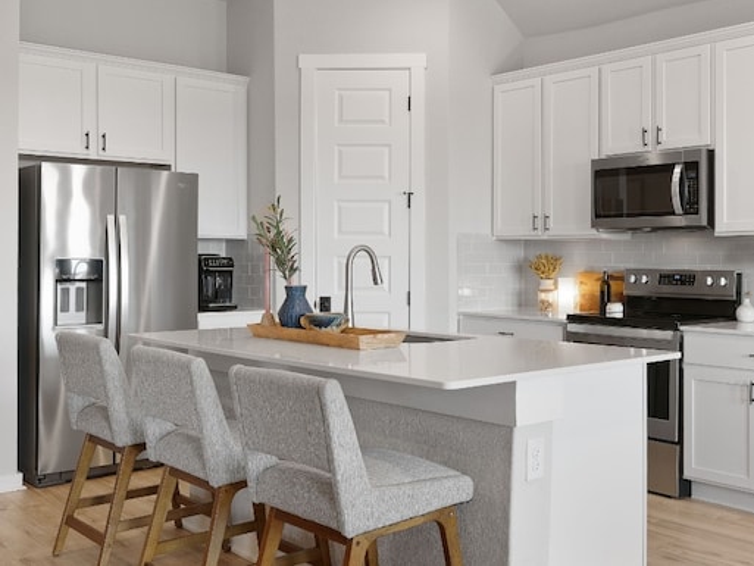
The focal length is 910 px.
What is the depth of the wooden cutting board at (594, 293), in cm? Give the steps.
Endpoints: (576, 290), (623, 290)
Physical span ≈ 29.7 cm
Apparent span = 623 - 576 = 47 px
Distance from the camera = focal length · physical span / apparent span = 910 · 29.7 / 47 = 575.0 cm
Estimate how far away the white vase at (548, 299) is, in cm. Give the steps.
Endpoints: (548, 278), (548, 315)
Physical span ≈ 23.4 cm
Apparent span = 315 - 278 = 37 px
Distance from the camera = focal length · physical span / apparent span = 910 · 23.4 / 37 = 575.5 cm
